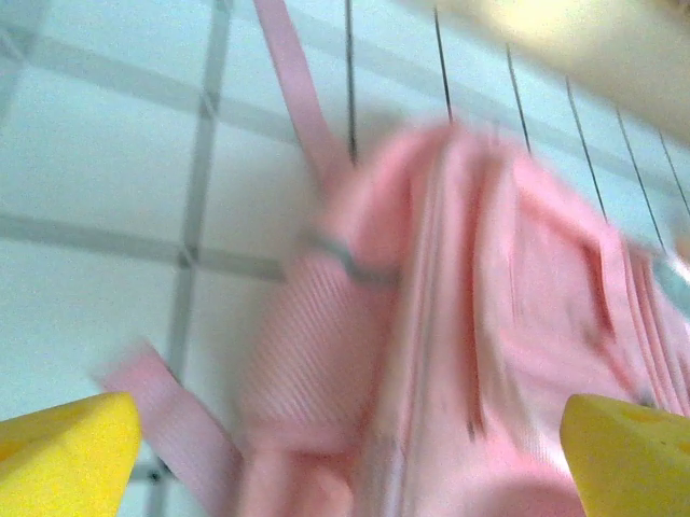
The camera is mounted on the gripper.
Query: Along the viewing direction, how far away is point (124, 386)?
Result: 185 mm
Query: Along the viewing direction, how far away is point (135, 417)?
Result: 93 mm
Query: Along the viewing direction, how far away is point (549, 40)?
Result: 487 mm
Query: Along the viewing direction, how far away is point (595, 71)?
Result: 531 mm
